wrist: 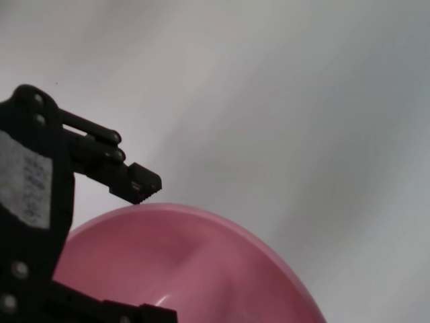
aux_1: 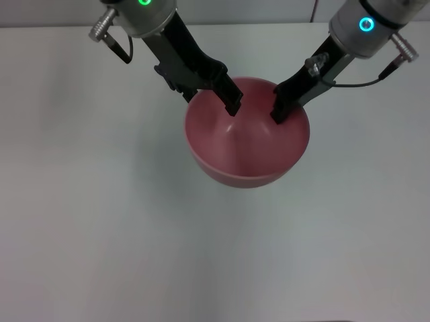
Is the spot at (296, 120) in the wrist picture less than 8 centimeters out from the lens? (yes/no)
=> no
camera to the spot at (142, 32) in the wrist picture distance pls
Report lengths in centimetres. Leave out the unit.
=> 21.0
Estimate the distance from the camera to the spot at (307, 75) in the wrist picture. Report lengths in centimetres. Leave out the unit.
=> 18.2
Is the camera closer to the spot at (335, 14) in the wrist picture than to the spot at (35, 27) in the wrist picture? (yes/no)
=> yes
